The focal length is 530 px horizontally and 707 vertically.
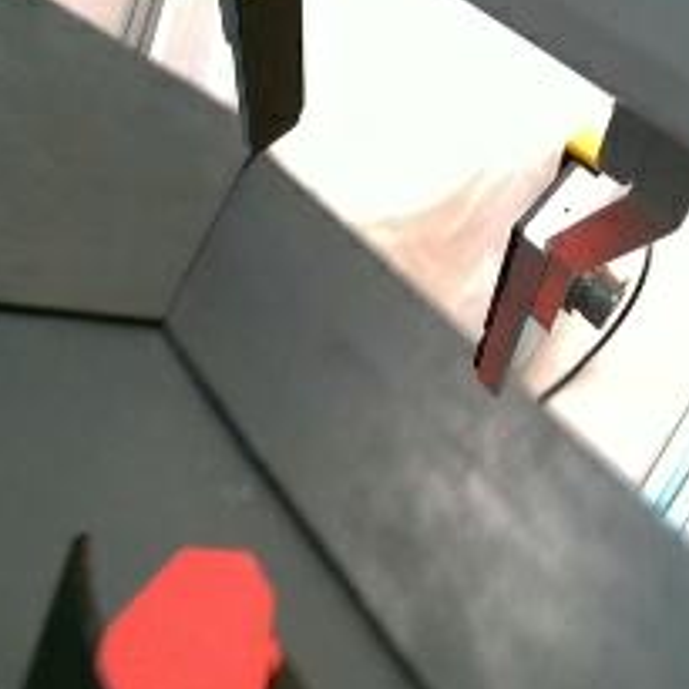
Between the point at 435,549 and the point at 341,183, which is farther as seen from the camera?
the point at 341,183

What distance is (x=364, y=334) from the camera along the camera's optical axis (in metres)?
0.499

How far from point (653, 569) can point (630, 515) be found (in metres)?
0.032

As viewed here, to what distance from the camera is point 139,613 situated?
0.588 ft

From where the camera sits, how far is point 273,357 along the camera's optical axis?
1.613 feet

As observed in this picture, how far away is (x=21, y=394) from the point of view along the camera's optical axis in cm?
35.1

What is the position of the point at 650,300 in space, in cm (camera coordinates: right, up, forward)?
(29.2, 3.1, 50.1)

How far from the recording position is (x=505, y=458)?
433 mm

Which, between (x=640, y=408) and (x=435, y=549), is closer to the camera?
(x=435, y=549)

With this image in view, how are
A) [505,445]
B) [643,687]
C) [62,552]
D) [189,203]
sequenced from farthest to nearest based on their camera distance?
[189,203], [505,445], [643,687], [62,552]

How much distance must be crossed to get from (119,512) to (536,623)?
287 mm

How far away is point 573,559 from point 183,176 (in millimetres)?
453

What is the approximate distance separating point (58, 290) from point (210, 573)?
328 mm

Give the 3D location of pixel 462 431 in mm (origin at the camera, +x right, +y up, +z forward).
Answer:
(99, -55, 445)

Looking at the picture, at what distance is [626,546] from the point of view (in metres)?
0.395

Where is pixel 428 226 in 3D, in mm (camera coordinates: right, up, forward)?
(95, 101, 599)

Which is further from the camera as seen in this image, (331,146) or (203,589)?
(331,146)

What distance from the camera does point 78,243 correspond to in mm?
450

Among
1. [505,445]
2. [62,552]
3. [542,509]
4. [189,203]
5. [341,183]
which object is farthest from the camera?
[341,183]

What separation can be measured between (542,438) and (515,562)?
0.087 m

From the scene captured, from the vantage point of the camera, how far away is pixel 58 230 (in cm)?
43.6

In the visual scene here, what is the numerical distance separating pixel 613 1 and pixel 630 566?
40.0cm

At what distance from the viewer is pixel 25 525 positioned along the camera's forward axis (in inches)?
11.10
